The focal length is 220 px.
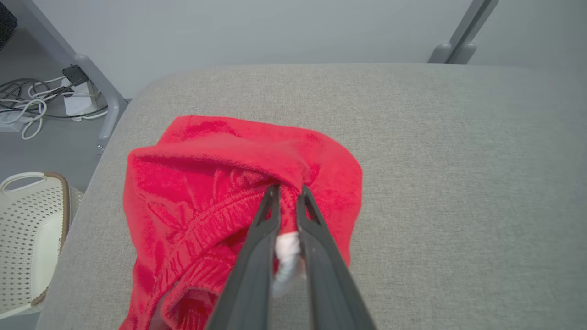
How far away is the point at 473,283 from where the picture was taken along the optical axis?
7.12 inches

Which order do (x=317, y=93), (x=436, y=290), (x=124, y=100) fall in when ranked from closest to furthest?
1. (x=436, y=290)
2. (x=317, y=93)
3. (x=124, y=100)

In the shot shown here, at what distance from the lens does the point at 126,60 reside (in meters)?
0.58

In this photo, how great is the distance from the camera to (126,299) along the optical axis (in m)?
0.19

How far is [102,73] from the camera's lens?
616mm

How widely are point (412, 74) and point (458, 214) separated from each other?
212 mm

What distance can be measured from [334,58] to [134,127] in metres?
0.49

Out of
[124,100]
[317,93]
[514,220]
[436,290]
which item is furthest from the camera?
[124,100]

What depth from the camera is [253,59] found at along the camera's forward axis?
58.1 cm

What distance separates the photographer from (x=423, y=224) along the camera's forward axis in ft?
0.67

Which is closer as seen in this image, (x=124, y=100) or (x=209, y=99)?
(x=209, y=99)

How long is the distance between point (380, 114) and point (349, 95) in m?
0.05

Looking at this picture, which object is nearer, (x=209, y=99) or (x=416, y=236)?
(x=416, y=236)

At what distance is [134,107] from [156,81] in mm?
60

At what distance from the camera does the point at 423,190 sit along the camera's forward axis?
0.716 feet

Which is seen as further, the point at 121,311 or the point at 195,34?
the point at 195,34

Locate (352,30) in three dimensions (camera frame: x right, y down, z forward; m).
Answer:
(0.140, -0.343, 0.520)

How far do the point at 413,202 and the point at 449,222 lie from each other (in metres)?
0.04

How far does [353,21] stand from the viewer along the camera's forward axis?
50.1cm

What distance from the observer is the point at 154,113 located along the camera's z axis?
30.1 cm

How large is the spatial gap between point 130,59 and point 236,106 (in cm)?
51.2

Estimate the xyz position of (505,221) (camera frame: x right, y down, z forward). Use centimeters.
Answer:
(19.9, 4.3, 20.2)

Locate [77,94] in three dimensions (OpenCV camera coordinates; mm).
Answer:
(-852, -321, 844)
